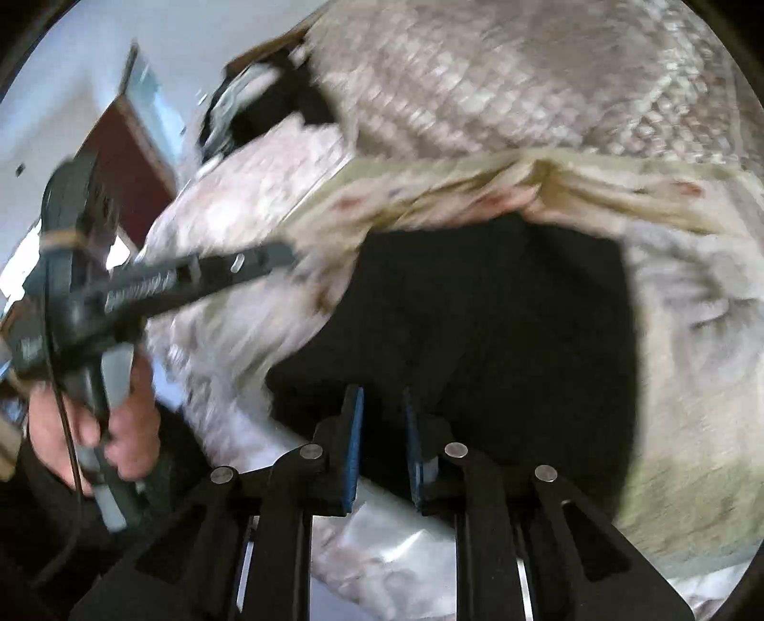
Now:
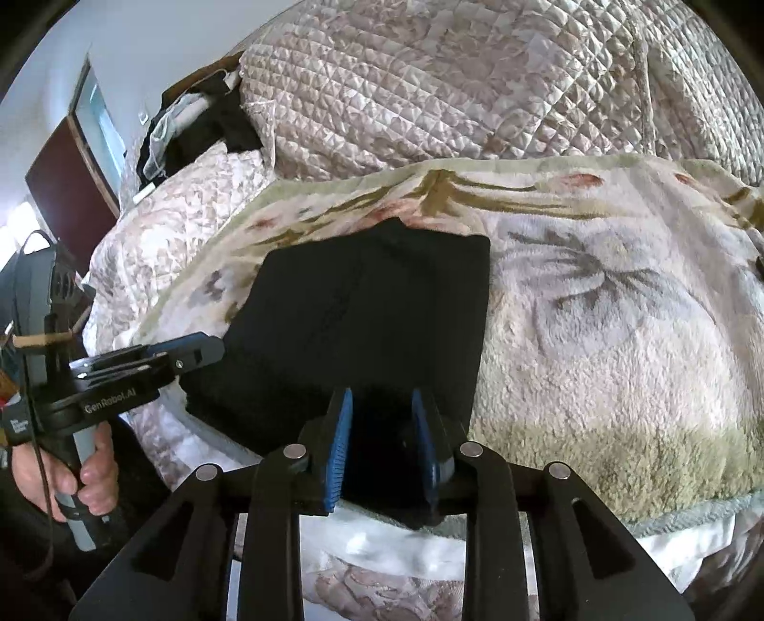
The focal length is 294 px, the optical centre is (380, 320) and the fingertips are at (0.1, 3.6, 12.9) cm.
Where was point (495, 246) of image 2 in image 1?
[626, 255]
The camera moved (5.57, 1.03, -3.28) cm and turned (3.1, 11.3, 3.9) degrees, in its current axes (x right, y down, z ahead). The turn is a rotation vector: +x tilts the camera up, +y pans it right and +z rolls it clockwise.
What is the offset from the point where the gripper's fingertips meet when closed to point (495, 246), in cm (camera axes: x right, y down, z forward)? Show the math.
Match in image 1: (626, 255)
Lens distortion: too large to triangulate
Estimated depth ~ 23.4 cm
Right of the camera ~ 9.9 cm
Down from the camera ~ -6.3 cm
From the fingertips = (right, down, depth) - fingertips = (9.9, -6.3, 23.4) - (0.1, 3.6, 12.9) = (9.8, -9.9, 10.5) cm
Between the fingers? no
